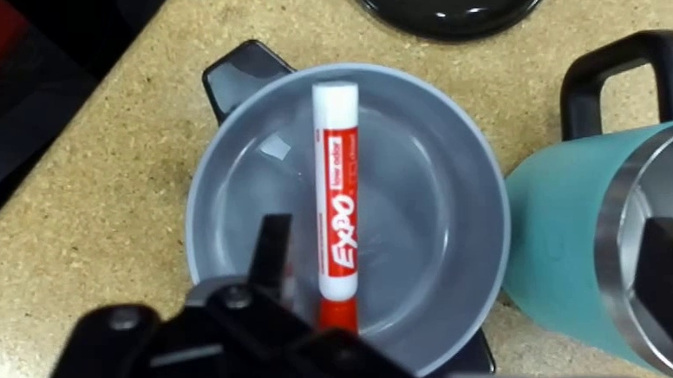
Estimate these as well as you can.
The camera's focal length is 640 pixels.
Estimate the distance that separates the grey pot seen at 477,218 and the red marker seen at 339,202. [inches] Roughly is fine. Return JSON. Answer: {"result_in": 3}
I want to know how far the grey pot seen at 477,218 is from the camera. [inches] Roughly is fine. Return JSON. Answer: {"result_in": 11}
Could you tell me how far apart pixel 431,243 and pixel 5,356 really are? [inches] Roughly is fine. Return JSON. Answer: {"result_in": 8}
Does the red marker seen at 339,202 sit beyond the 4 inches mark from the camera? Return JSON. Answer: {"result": true}
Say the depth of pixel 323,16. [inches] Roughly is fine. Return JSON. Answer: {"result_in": 12}
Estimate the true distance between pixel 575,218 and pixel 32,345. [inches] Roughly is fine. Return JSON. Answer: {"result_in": 9}
